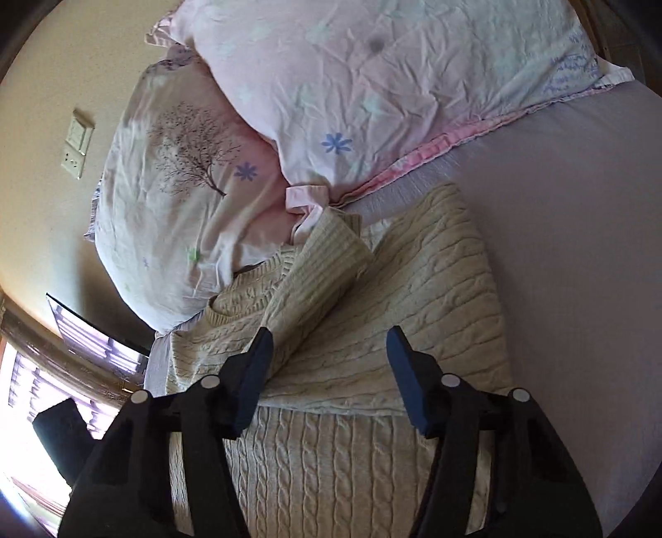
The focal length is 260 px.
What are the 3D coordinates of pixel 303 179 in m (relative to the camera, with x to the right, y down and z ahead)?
(-0.028, -0.094, 0.252)

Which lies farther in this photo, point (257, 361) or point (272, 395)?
point (272, 395)

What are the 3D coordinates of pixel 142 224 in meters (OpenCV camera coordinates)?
(-0.274, -0.066, 0.293)

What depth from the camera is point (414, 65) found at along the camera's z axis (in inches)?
5.45

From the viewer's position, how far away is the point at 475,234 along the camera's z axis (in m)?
0.127

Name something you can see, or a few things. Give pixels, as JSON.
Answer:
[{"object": "wall switch", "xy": [79, 141]}, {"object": "window", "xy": [25, 397]}]

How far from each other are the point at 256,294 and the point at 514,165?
0.301 meters

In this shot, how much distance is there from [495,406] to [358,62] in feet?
0.729

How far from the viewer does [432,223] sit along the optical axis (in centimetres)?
15.0

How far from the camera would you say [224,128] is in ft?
0.811

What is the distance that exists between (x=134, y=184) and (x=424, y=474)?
0.424 m

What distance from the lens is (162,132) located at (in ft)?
0.744

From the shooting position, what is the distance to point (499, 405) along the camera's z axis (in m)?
0.064

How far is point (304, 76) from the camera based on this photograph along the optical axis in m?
0.161

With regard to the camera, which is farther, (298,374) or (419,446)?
(298,374)

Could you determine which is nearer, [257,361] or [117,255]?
[257,361]

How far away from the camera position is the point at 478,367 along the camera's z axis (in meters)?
0.093

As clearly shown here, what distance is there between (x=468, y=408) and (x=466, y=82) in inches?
8.71
